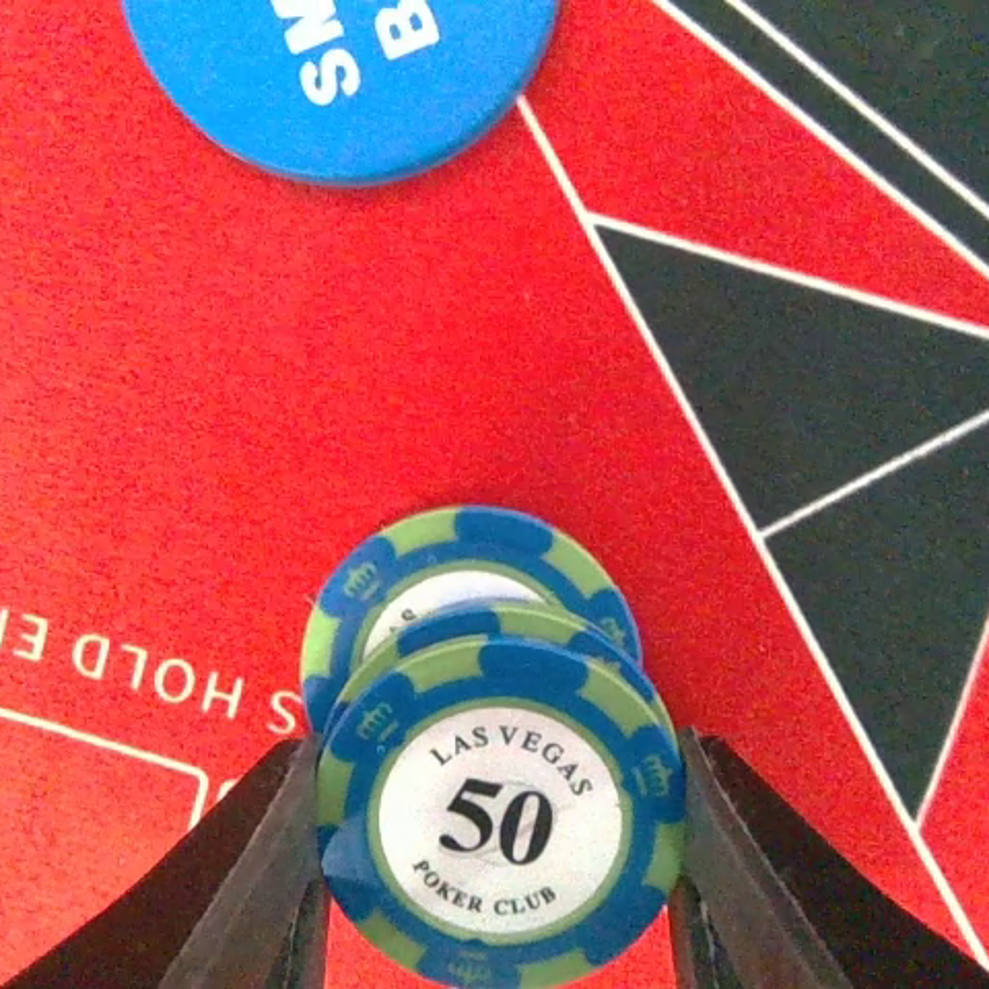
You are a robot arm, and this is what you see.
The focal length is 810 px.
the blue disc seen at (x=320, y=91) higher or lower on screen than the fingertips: higher
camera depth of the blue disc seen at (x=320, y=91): 8.7 cm
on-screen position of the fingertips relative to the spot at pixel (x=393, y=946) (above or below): above
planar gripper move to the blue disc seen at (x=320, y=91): 2.0 cm left and 7.4 cm up
